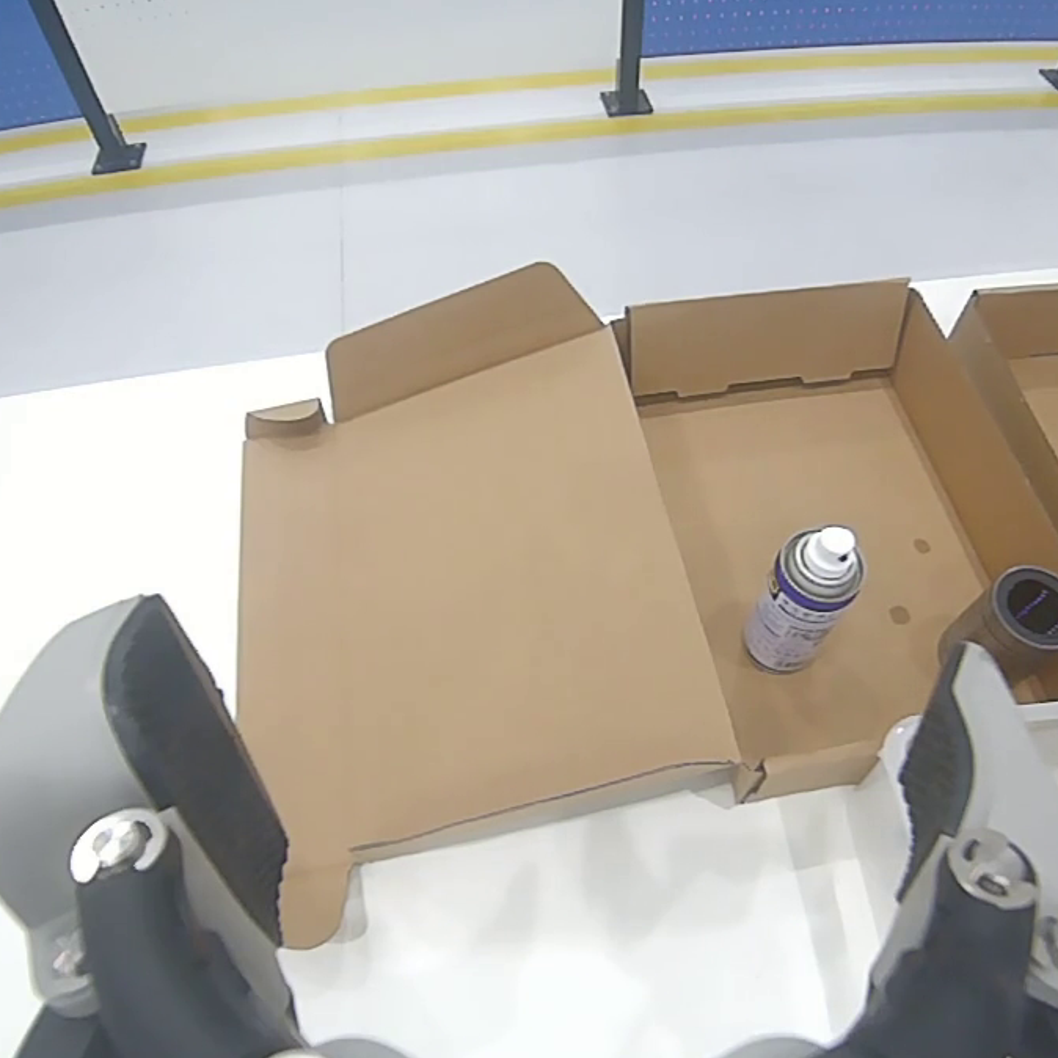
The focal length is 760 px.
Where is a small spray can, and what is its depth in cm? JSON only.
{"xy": [820, 572], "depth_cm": 36.6}
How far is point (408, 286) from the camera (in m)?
1.767
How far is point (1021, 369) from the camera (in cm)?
57.1
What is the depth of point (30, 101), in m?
1.933
